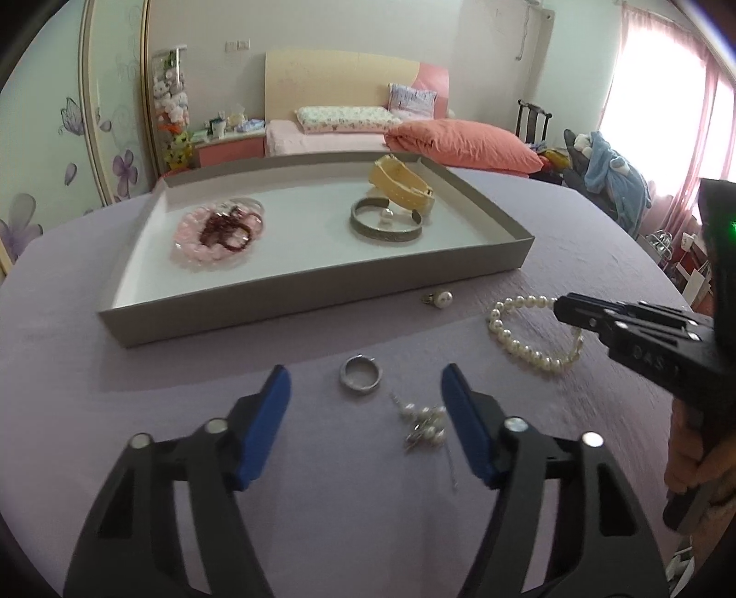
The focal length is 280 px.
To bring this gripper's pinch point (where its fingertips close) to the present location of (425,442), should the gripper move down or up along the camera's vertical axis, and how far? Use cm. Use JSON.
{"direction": "down", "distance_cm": 3.4}

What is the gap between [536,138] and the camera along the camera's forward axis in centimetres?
206.3

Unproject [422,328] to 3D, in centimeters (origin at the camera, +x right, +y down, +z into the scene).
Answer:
(3.5, 1.7, 17.3)

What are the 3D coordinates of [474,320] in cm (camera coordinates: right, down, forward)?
(7.2, 1.3, 18.2)

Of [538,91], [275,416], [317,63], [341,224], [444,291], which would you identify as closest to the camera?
[275,416]

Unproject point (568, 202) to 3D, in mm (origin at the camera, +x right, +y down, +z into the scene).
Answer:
(399, -195, 429)

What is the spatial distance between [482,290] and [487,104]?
2.91 m

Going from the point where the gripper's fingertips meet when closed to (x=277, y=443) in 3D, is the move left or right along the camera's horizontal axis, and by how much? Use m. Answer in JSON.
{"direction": "left", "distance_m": 0.041}

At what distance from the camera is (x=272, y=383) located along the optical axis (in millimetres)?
95

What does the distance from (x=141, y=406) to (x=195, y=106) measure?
2169 mm

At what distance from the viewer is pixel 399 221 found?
0.840 feet

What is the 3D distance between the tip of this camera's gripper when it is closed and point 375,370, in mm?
18

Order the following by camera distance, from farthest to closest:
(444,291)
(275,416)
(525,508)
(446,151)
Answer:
(446,151), (444,291), (275,416), (525,508)

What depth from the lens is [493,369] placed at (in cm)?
15.6

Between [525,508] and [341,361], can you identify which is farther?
[341,361]

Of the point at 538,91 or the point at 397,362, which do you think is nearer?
the point at 397,362

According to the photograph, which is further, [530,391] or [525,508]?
[530,391]

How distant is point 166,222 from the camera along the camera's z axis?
0.22m

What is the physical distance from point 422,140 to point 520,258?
1.10 meters

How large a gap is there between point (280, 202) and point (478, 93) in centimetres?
277.9

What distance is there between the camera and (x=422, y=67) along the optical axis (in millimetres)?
1663

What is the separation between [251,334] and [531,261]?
0.26 m

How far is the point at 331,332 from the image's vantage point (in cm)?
16.3

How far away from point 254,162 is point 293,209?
0.296 feet

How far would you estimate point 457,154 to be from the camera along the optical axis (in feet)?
3.39

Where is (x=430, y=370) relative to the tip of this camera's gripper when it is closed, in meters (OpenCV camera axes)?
(0.036, 0.004, 0.022)

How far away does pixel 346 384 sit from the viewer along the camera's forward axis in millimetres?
139
